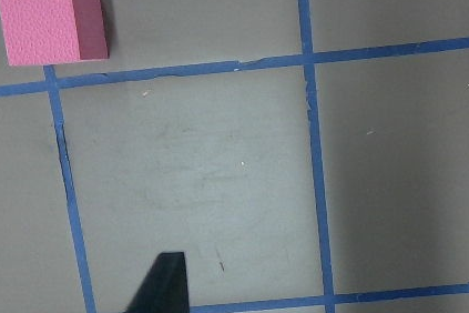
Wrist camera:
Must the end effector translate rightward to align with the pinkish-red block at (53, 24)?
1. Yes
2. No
2.

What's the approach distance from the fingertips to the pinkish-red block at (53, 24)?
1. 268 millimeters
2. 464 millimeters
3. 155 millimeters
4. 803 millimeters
1.

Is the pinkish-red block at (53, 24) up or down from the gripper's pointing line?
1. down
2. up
2.

